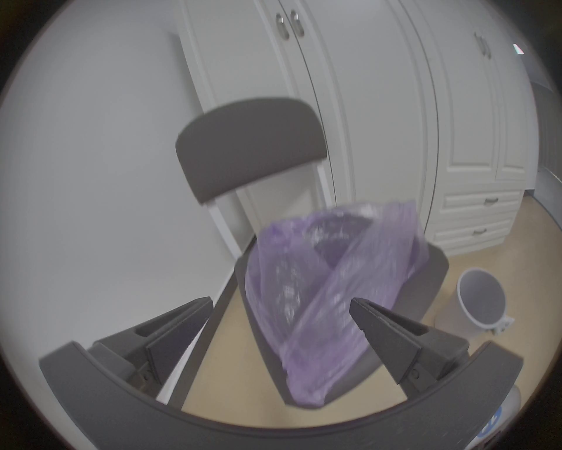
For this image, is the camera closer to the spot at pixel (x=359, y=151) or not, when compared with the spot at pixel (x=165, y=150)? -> yes
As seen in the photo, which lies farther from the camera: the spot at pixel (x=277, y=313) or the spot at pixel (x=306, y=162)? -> the spot at pixel (x=306, y=162)
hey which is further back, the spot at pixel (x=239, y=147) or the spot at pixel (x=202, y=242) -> the spot at pixel (x=202, y=242)
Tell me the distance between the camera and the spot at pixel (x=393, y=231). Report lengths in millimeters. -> 210 mm
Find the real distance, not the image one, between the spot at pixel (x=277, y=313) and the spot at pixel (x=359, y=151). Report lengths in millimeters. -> 506 mm
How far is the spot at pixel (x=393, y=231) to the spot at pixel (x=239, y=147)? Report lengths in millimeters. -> 349 mm
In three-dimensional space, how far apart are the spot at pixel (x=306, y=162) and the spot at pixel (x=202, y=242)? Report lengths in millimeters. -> 601 mm
